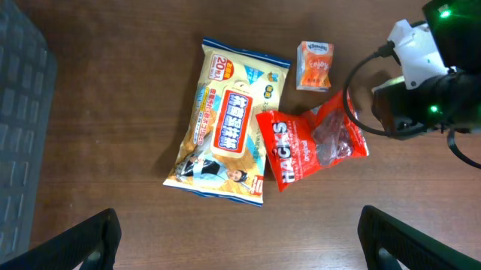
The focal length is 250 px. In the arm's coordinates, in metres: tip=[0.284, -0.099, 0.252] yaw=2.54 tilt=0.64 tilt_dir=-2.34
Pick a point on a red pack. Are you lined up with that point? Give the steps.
Red pack: pixel (311, 139)
Where the gripper would land if lowered straight down: (217, 191)
Error right in the image ≈ 0.132 m
Error up in the image ≈ 0.073 m
Image right, in the arm's axes = (cos(yaw), sin(yaw)) = (cos(2.54), sin(2.54)) = (-0.824, 0.566)
Image up, in the arm's axes = (-sin(yaw), cos(yaw)) = (-0.566, -0.824)
Move = error right × image right + error up × image up = 0.132 × (-0.824, 0.566) + 0.073 × (-0.566, -0.824) = (-0.150, 0.015) m
New position = tip + move = (0.284, -0.099) + (-0.150, 0.015) = (0.134, -0.084) m
Length of the move = √((-0.150)² + 0.015²) = 0.151 m
Lined up (within 0.02 m)? 0.151 ≥ 0.02, so no
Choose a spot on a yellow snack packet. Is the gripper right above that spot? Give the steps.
Yellow snack packet: pixel (218, 171)
Where the gripper would land if lowered straight down: (217, 191)
Error right in the image ≈ 0.001 m
Error up in the image ≈ 0.026 m
Image right, in the arm's axes = (cos(yaw), sin(yaw)) = (cos(2.54), sin(2.54)) = (-0.824, 0.566)
Image up, in the arm's axes = (-sin(yaw), cos(yaw)) = (-0.566, -0.824)
Move = error right × image right + error up × image up = 0.001 × (-0.824, 0.566) + 0.026 × (-0.566, -0.824) = (-0.016, -0.021) m
New position = tip + move = (0.284, -0.099) + (-0.016, -0.021) = (0.268, -0.120) m
Length of the move = √((-0.016)² + (-0.021)²) = 0.026 m
Lined up (within 0.02 m)? 0.026 ≥ 0.02, so no
